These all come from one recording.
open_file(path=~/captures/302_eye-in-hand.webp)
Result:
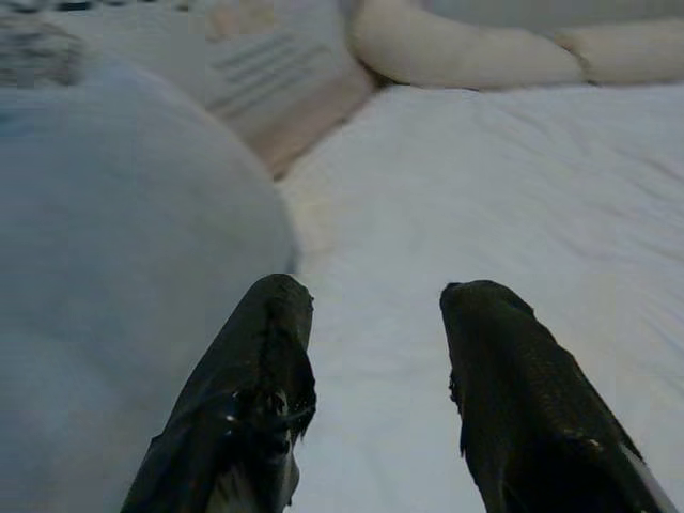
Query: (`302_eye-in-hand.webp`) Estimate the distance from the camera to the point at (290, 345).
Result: 74 millimetres
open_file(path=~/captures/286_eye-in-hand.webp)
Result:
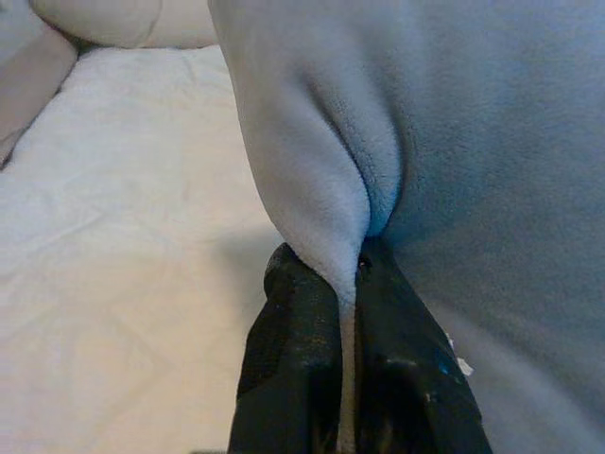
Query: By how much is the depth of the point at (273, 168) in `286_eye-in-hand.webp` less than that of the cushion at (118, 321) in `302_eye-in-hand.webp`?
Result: 188 millimetres
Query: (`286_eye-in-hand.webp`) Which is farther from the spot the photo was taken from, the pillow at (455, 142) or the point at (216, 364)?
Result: the point at (216, 364)
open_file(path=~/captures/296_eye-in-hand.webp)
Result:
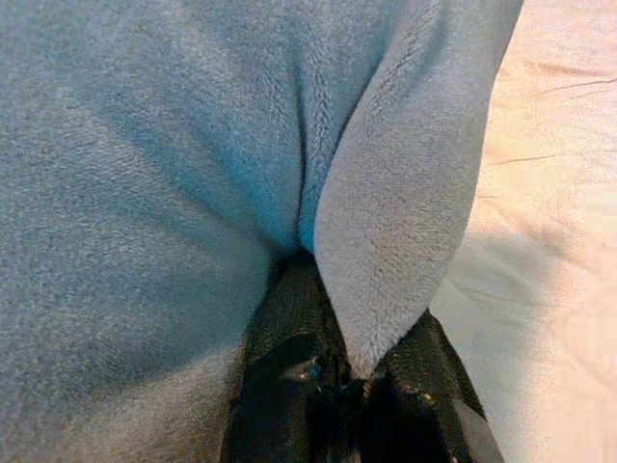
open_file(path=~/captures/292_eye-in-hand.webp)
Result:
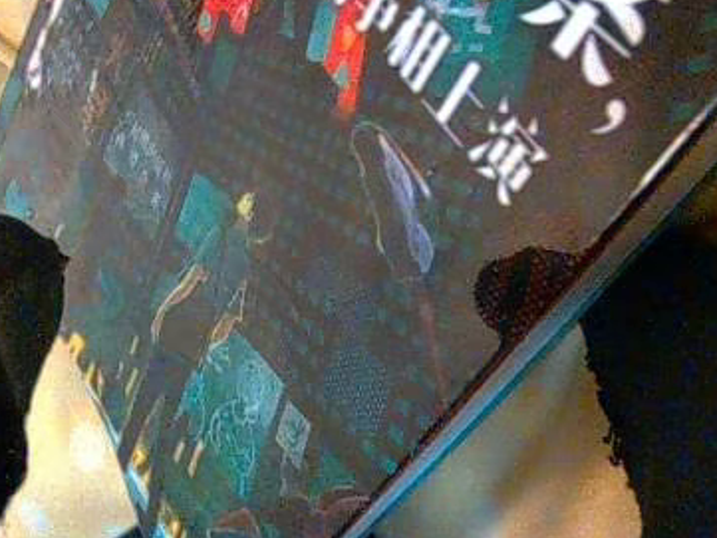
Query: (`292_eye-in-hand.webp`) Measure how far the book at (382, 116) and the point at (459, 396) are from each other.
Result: 33 millimetres
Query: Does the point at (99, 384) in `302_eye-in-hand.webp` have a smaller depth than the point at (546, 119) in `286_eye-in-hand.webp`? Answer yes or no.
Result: no
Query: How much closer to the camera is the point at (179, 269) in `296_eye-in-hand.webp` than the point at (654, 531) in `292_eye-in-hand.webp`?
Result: 20 millimetres
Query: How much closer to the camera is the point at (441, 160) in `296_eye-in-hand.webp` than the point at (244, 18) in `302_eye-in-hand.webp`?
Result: 585 millimetres
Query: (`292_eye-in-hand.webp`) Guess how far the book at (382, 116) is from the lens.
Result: 94 millimetres
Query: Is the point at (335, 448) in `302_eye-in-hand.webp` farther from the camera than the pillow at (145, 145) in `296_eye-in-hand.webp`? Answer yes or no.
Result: yes
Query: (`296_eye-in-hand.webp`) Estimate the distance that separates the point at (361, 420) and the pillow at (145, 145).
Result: 58 millimetres
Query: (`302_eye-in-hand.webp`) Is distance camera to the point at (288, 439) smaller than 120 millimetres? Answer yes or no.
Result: yes
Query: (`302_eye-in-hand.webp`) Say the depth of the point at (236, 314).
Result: 80 millimetres
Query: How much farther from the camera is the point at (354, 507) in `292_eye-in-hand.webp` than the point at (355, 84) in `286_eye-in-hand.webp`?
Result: 24 millimetres
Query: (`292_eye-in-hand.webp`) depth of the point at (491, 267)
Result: 84 millimetres
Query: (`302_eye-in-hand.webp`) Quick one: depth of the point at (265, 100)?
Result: 696 millimetres
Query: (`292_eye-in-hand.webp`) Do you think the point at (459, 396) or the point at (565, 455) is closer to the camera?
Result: the point at (459, 396)
